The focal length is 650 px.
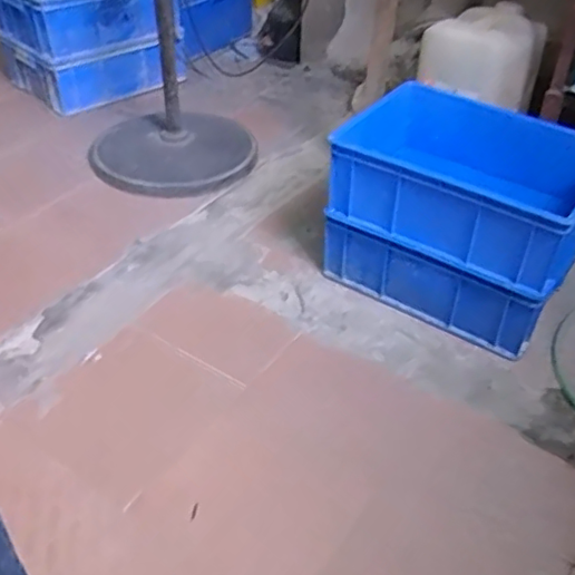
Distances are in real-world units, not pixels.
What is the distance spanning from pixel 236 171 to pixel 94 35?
0.731 metres

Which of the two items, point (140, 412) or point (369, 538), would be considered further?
point (140, 412)

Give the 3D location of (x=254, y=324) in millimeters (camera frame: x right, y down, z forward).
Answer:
(-67, 78, 1348)

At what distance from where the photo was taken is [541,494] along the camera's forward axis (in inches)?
41.43

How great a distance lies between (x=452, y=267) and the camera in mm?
1234

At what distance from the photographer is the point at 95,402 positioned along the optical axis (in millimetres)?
1177

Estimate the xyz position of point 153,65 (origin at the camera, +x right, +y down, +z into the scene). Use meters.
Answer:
(-0.449, -0.748, 2.232)

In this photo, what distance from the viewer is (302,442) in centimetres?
114.4

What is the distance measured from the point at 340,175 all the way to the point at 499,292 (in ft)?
1.258

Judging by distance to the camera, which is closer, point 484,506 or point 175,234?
point 484,506

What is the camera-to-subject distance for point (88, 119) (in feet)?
6.816

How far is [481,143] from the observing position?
140.4 centimetres

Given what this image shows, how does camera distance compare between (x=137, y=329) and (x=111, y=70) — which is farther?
(x=111, y=70)

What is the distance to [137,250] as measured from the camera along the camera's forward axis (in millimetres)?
1574

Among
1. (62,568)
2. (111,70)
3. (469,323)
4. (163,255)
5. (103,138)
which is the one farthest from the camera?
(111,70)

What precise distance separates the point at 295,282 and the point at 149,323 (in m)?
0.330

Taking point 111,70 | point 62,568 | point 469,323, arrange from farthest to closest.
point 111,70 > point 469,323 > point 62,568

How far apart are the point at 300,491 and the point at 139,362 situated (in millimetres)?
402

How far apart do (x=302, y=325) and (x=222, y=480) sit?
15.28 inches

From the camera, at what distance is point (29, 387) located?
121.9 cm

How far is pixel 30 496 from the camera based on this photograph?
1036mm

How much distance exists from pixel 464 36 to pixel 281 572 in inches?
49.57

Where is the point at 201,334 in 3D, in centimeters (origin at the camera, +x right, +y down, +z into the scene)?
(-17.3, 9.6, 132.2)
